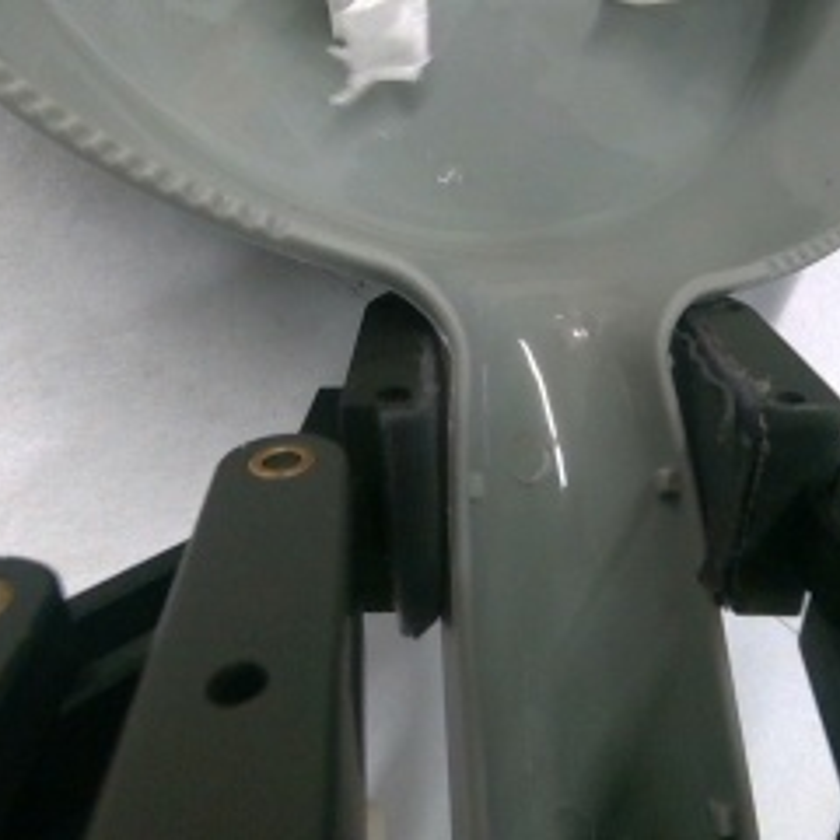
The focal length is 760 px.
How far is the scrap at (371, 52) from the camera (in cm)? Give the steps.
True size ≈ 1.7 cm
Edges: (327, 52), (428, 52)
Size in pixels = 428 - 327 = 101 px
Distance = focal length · true size / size in pixels = 760 · 1.7 / 101 = 12.8 cm
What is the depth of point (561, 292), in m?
0.11
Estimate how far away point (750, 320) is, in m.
0.10
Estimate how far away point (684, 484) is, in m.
0.09
